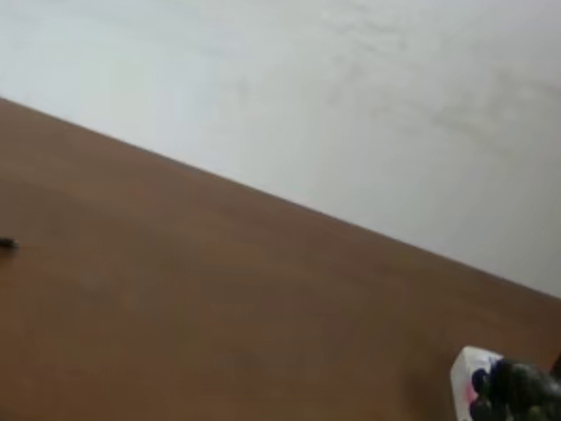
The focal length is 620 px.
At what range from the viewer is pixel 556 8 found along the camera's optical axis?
55.0 cm

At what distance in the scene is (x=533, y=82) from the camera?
57.9cm

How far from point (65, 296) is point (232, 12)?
31.9 cm

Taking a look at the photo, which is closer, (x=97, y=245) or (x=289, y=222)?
(x=97, y=245)

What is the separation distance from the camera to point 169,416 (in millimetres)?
349

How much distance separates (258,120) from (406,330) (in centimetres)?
24.5

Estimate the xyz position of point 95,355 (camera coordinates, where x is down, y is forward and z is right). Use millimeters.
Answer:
(87, 365, -111)

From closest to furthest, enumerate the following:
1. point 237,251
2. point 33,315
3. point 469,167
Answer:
point 33,315, point 237,251, point 469,167

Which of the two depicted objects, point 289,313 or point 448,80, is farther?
point 448,80

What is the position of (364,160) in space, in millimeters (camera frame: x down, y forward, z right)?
(-51, 627, 81)

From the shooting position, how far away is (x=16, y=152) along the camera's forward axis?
546mm

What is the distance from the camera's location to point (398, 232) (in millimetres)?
657

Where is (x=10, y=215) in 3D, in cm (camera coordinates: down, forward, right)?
(0.4, 45.6, -21.0)

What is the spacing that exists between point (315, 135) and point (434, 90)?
11.9 cm

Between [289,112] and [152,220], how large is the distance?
0.182m

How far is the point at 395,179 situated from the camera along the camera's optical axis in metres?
0.632

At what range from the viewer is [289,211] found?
632 mm

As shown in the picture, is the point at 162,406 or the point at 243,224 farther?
the point at 243,224

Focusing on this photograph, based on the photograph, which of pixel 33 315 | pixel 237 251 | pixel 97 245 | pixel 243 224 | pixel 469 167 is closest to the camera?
pixel 33 315

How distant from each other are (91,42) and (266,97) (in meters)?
0.188

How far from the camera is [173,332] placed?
41.0 cm

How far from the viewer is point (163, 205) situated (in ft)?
1.822
